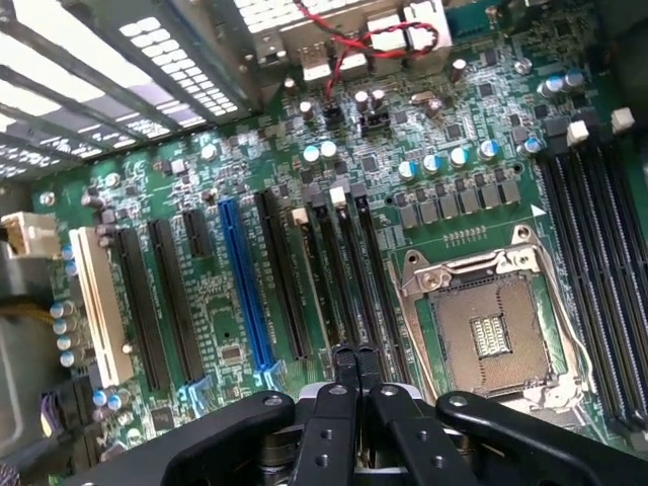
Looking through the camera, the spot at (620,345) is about 19.2 cm away.
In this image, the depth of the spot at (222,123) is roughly 21.7 cm.
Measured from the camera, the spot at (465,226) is 20.4 cm away.
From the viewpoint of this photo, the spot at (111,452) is 21.5 cm away.
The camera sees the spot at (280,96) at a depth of 21.6 cm.
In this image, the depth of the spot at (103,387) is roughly 22.1 cm.
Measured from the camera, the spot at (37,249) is 21.1 cm away.
